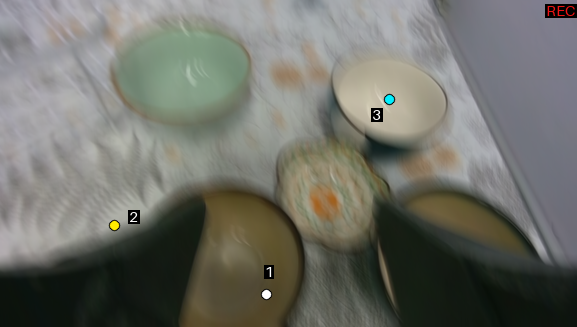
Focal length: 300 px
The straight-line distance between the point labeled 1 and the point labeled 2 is 0.14 m.
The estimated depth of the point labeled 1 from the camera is 0.21 m.
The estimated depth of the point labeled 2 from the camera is 0.25 m.
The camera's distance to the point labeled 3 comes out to 0.32 m.
